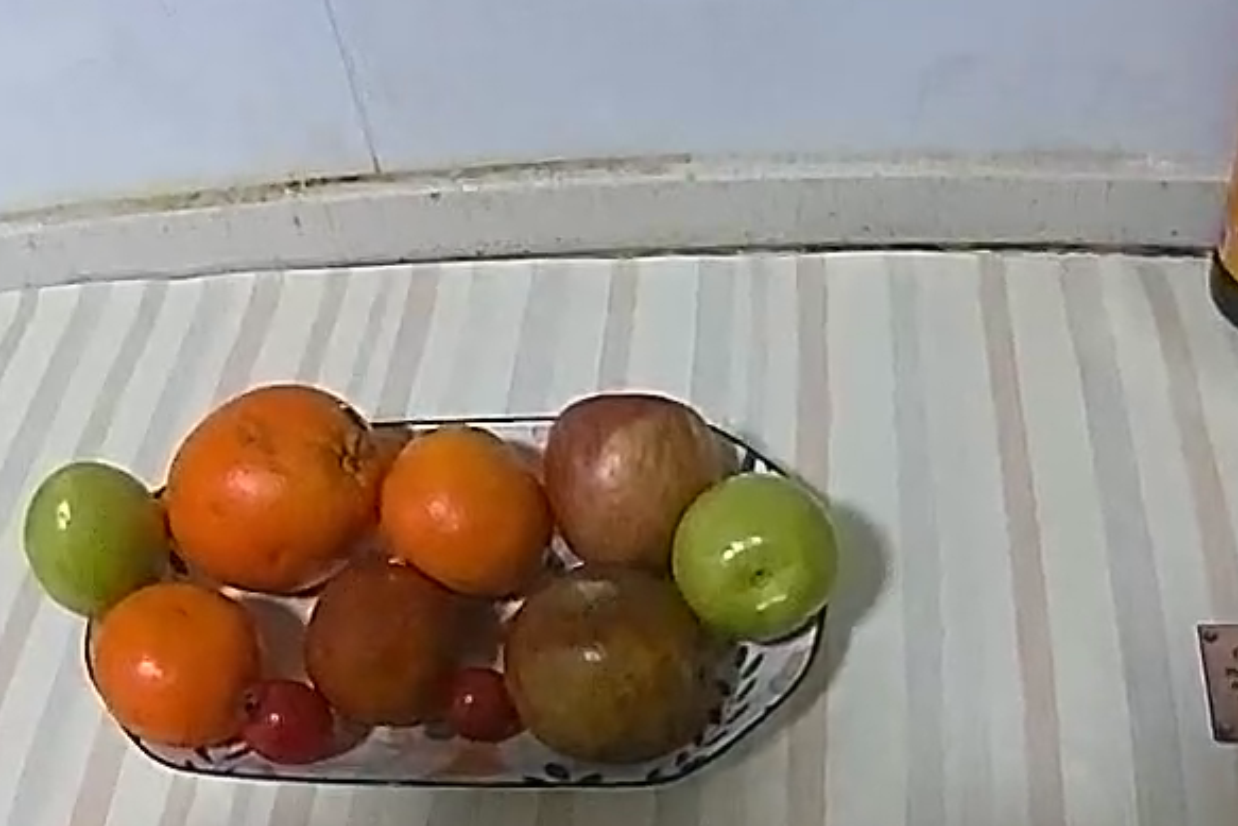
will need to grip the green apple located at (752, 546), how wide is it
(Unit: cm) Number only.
5.2
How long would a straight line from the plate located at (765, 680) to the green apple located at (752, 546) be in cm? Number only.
5.1
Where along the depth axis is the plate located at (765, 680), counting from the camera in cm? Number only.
43.1
